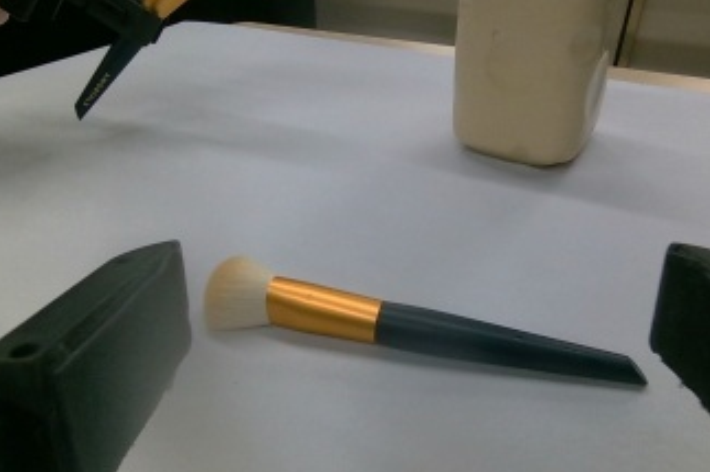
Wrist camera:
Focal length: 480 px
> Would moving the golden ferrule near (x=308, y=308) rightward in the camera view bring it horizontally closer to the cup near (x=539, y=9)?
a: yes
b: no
a
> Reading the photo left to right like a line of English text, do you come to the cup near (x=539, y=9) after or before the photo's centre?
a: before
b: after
b
